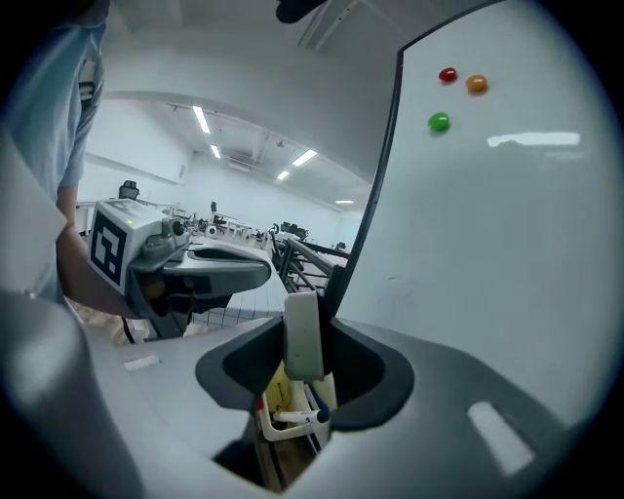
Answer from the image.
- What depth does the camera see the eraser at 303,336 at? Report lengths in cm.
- 9.0 cm
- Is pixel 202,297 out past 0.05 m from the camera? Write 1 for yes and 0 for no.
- 1
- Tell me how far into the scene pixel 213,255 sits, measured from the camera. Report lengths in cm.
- 15.6 cm
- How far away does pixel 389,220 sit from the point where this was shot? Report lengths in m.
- 0.179 m
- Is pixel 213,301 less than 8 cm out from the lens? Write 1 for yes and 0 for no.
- 0
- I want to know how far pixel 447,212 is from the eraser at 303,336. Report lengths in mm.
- 168 mm
